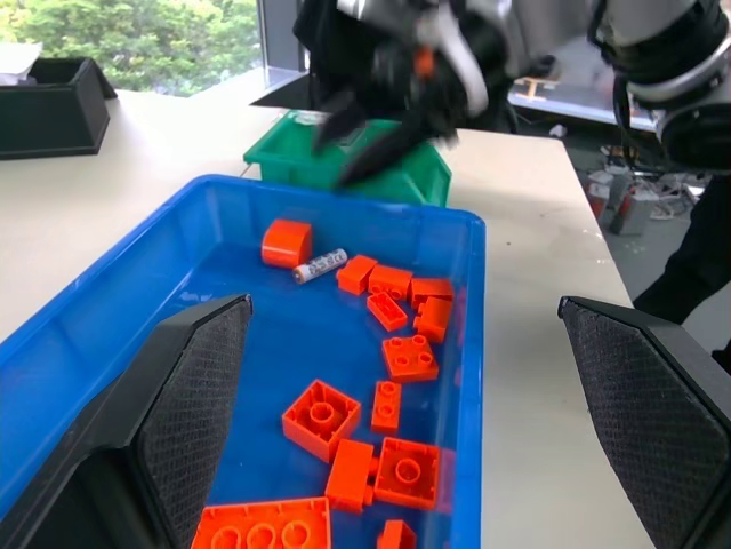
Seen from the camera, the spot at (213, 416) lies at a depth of 77 millimetres.
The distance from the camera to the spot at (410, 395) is 266 millimetres.
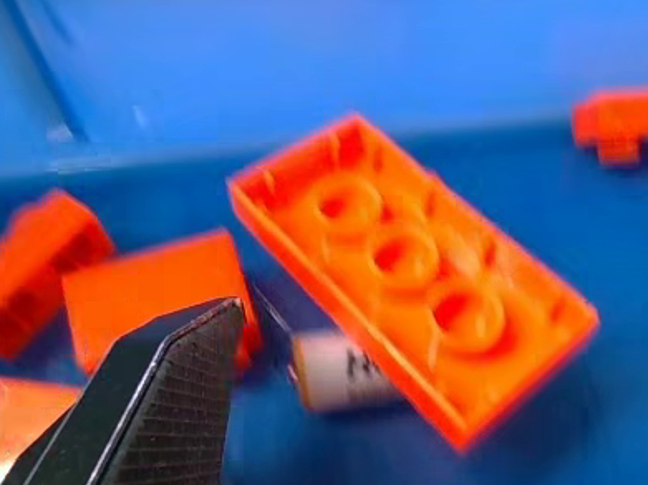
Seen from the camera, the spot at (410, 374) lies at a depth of 104 millimetres.
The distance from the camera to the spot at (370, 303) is 115 millimetres.
